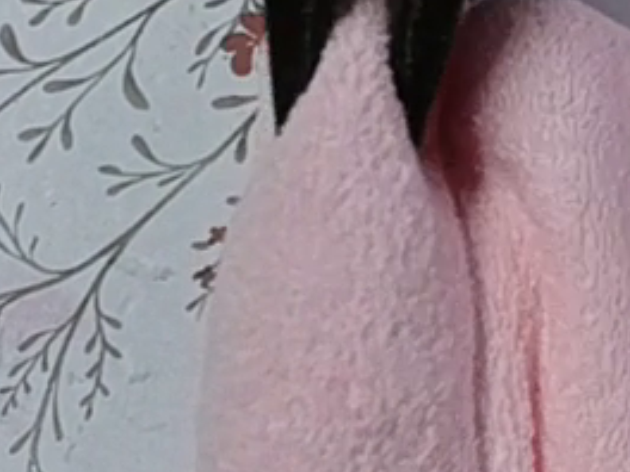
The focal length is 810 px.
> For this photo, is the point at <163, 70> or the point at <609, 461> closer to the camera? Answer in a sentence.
Of the point at <163, 70> and the point at <609, 461>, nearest the camera position is the point at <609, 461>.
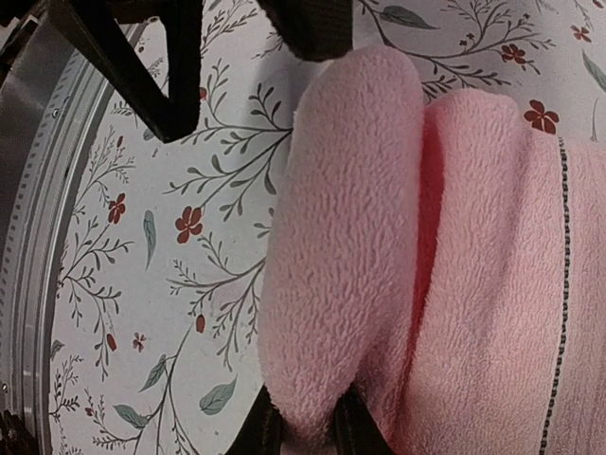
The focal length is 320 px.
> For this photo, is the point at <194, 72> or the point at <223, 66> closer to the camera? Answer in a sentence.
Of the point at <194, 72> and the point at <223, 66>, nearest the camera position is the point at <194, 72>.
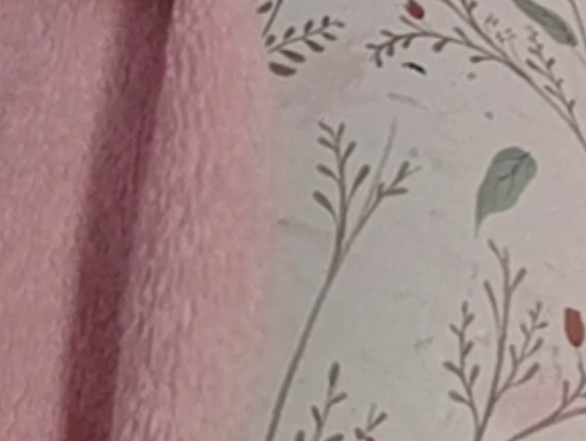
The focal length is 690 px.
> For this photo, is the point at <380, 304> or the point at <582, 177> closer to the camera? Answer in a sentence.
Of the point at <380, 304> and the point at <582, 177>, nearest the camera position is the point at <380, 304>.
